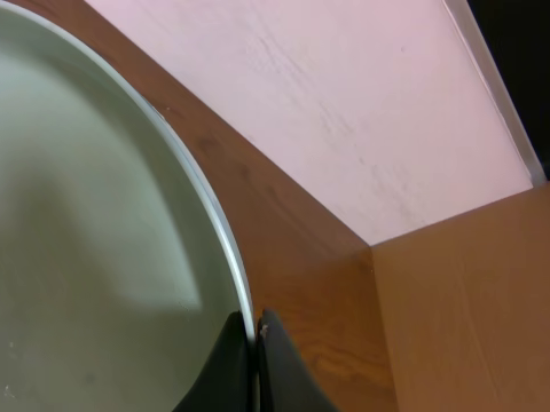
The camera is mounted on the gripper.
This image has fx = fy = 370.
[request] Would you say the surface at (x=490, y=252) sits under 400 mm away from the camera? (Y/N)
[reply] N
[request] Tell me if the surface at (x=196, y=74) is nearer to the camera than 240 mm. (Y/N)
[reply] N
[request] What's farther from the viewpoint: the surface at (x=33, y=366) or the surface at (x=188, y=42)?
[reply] the surface at (x=188, y=42)
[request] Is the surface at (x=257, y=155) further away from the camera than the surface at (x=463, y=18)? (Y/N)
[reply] Y
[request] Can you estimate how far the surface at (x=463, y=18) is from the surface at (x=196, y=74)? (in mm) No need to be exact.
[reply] about 384 mm
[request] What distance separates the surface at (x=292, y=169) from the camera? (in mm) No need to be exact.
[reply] about 748 mm
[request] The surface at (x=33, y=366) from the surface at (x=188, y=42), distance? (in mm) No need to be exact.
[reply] about 502 mm
